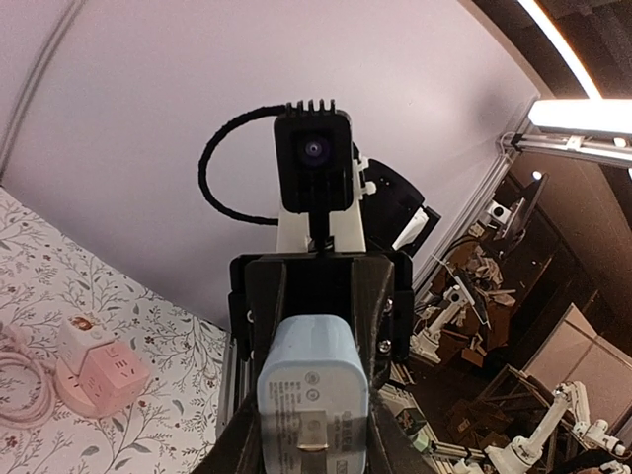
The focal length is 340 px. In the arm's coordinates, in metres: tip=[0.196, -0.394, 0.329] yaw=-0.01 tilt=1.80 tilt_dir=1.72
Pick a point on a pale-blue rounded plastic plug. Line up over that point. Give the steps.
Pale-blue rounded plastic plug: at (311, 385)
Where the gripper would land: below the picture
Offset right in the picture ≈ -0.011 m
Offset up in the picture ≈ -0.016 m (measured in the arm's xy plane; from this camera angle, the point appears above the landing spot)
Picture right, in the arm's axes = (cos(yaw), sin(yaw)) = (cos(-0.01), sin(-0.01)) = (1.000, -0.010)
Picture up, in the arm's axes = (-sin(yaw), cos(yaw)) = (0.010, 1.000)
Move = offset right × picture right + offset up × picture up = -0.011 × (1.000, -0.010) + (-0.016) × (0.010, 1.000) = (-0.011, -0.016) m
Goal = tip + move = (0.196, -0.394) + (-0.011, -0.016) = (0.185, -0.410) m
Distance to move = √((-0.011)² + (-0.016)²) = 0.019 m
Lined up before moving (within 0.02 m)? 0.019 < 0.02, so yes
